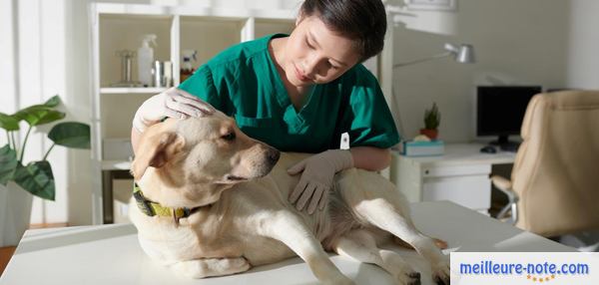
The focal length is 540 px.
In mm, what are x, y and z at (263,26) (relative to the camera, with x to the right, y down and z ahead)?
(-208, -663, 3074)

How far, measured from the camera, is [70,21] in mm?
2867

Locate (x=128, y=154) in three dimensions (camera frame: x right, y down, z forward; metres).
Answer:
(-0.89, 0.07, 2.81)

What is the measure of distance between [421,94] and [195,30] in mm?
1517

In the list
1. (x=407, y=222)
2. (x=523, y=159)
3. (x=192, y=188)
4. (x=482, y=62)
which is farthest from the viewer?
(x=482, y=62)

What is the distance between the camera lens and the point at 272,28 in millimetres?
3113

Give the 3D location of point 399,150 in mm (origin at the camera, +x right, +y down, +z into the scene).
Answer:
(581, 49, 3121)

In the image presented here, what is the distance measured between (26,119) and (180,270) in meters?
1.99

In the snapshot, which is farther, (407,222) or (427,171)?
(427,171)

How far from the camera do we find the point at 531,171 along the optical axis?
2.24m

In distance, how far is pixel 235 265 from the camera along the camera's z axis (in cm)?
98

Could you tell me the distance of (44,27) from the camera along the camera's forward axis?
2.84 meters

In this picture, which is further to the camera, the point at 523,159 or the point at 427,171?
the point at 427,171

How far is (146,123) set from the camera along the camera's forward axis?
1066 mm

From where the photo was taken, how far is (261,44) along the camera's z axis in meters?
1.29

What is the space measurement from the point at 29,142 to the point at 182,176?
2.35 metres

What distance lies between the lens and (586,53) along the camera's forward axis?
386cm

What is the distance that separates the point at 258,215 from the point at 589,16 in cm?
369

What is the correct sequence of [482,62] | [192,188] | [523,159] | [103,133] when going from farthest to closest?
[482,62] > [103,133] > [523,159] > [192,188]

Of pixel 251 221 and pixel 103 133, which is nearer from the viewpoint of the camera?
pixel 251 221

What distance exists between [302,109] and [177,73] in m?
1.63

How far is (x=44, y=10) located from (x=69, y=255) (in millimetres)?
2167

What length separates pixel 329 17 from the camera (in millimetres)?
1022
